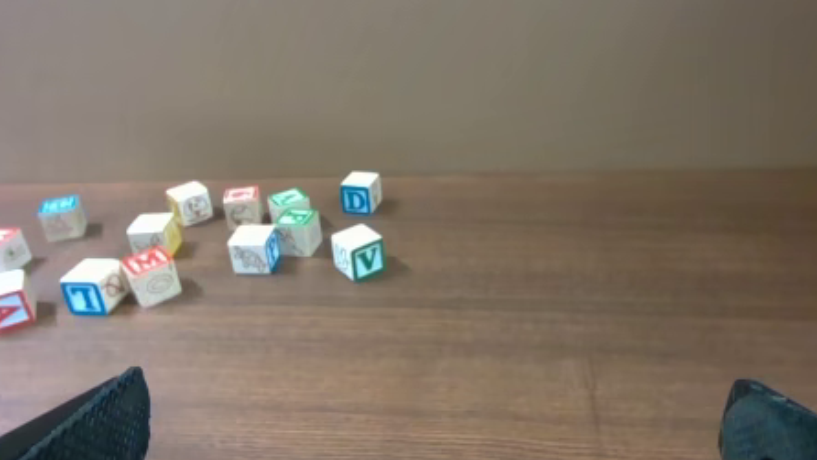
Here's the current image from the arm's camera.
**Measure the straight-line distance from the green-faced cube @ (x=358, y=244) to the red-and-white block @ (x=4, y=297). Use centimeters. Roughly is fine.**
25 cm.

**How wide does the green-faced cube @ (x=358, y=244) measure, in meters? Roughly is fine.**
0.04 m.

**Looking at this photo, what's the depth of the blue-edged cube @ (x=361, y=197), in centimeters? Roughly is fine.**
55 cm.

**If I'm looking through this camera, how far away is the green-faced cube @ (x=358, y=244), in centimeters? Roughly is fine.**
45 cm.

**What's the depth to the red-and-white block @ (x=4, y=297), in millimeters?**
415 mm.

